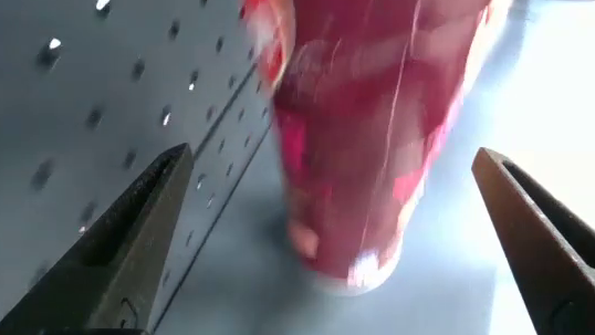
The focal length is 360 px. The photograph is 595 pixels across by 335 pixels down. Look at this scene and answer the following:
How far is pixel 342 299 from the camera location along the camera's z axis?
0.565 feet

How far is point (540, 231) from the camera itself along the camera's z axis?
8.7 cm

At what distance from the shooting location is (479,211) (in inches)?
7.98

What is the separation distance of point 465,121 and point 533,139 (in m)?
0.045

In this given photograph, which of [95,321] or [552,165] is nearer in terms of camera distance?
[95,321]

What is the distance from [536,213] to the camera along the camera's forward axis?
3.52 inches

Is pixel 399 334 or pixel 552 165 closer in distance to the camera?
pixel 399 334

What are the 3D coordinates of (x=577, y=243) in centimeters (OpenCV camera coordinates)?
(6.9, 1.9, 8.6)

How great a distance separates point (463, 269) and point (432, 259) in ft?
0.051

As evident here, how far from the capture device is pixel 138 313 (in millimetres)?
84

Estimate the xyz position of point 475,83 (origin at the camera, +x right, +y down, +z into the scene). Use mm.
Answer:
(132, -62, 268)

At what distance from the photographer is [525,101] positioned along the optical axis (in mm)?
256

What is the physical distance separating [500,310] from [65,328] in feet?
0.588

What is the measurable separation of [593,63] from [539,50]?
40 millimetres

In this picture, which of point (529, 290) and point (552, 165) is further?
point (552, 165)

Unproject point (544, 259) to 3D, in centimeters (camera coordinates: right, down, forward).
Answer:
(6.0, 2.2, 8.6)

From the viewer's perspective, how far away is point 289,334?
16.4 cm

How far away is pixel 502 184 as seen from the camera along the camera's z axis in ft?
0.346

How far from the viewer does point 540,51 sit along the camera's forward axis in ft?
0.952

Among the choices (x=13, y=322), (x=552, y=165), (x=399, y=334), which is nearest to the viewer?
(x=13, y=322)

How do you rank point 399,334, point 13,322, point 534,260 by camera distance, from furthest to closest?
1. point 399,334
2. point 534,260
3. point 13,322

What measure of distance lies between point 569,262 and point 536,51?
0.907ft

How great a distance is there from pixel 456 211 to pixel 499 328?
6.4 centimetres
